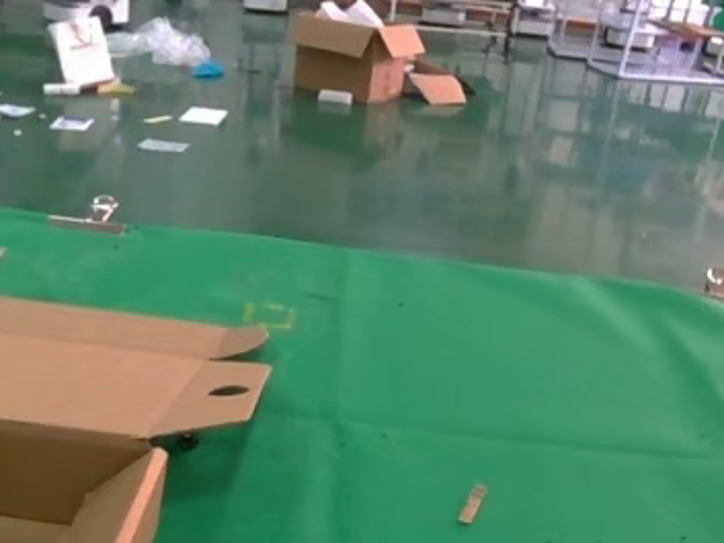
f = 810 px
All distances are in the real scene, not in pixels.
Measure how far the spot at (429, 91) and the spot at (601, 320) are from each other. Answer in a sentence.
In the real scene, the spot at (429, 91) and the spot at (601, 320) are separated by 3827mm, point to point.
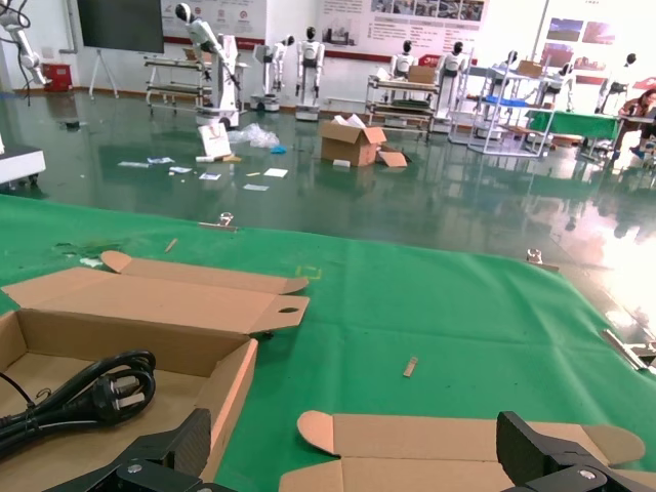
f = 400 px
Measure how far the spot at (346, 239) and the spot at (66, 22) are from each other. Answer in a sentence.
In the real scene, the spot at (346, 239) and the spot at (66, 22) are separated by 6653mm, point to point.
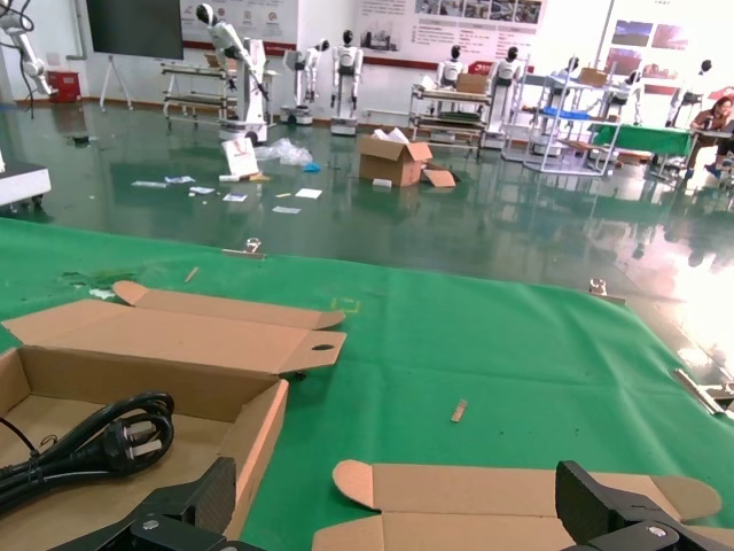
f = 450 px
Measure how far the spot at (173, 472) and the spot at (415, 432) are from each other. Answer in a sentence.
In the real scene, the spot at (173, 472) and the spot at (415, 432) are separated by 208mm, point to point.
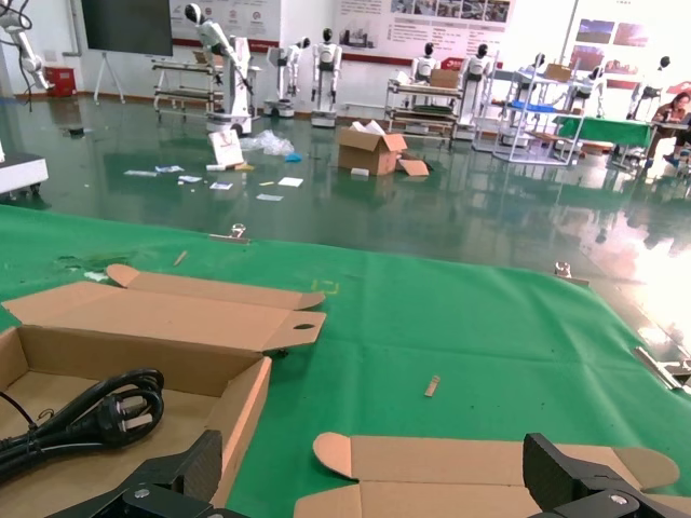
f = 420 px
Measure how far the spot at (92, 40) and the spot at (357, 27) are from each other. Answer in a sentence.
In the real scene, the spot at (92, 40) and the spot at (357, 27) are separated by 3478mm, point to point.
